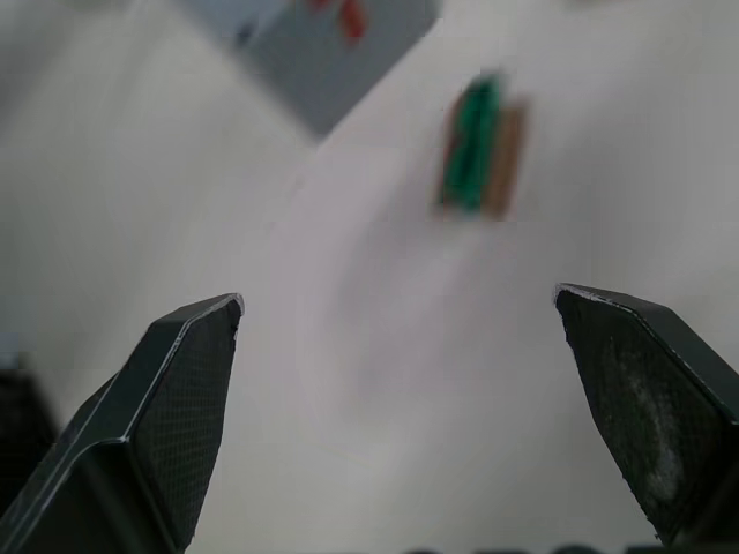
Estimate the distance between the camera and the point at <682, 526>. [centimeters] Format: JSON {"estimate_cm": 6.4}
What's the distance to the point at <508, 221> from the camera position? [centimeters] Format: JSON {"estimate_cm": 14.7}
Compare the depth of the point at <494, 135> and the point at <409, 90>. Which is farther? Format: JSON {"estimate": "point at <409, 90>"}
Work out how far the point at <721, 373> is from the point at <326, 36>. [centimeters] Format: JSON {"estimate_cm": 14.0}
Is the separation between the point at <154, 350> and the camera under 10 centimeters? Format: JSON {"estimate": true}
